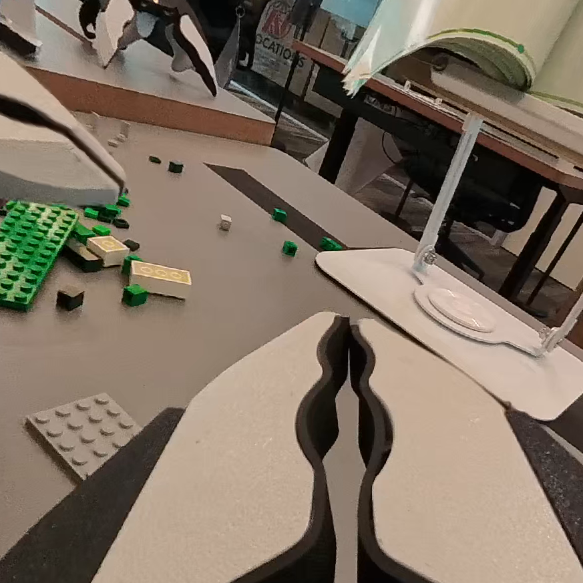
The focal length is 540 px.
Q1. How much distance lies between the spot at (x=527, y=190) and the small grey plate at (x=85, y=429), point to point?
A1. A straight line from the spot at (x=527, y=190) to the small grey plate at (x=85, y=429) would be 2.48 m long.

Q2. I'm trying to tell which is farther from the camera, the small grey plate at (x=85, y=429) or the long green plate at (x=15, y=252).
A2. Seen from the camera, of the small grey plate at (x=85, y=429) and the long green plate at (x=15, y=252) the further one is the long green plate.

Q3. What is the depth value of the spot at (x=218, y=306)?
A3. From the viewpoint of this photo, the spot at (x=218, y=306) is 0.33 m away.

